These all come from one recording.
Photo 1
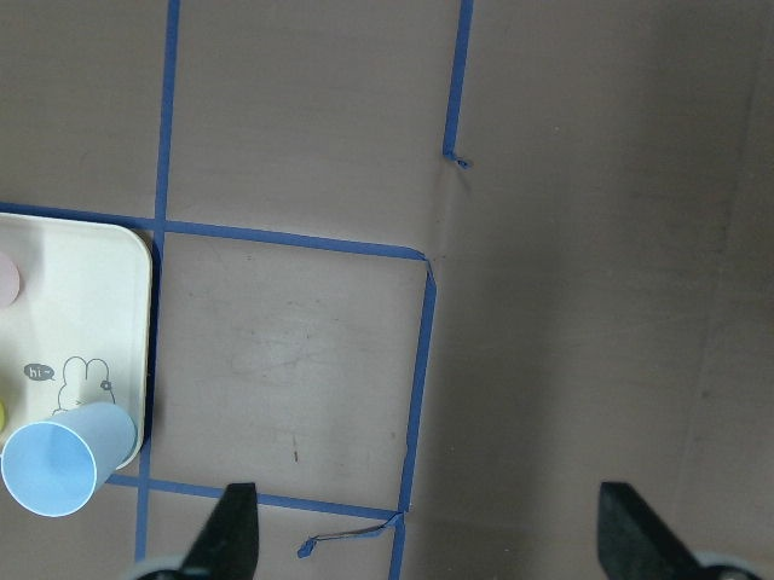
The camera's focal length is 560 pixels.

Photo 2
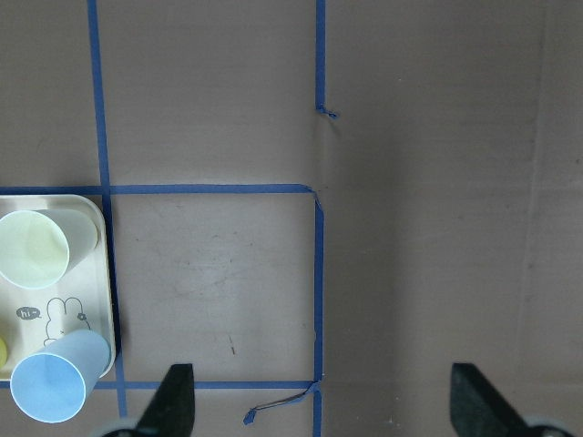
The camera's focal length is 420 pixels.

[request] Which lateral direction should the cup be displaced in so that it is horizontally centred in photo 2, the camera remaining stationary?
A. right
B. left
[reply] A. right
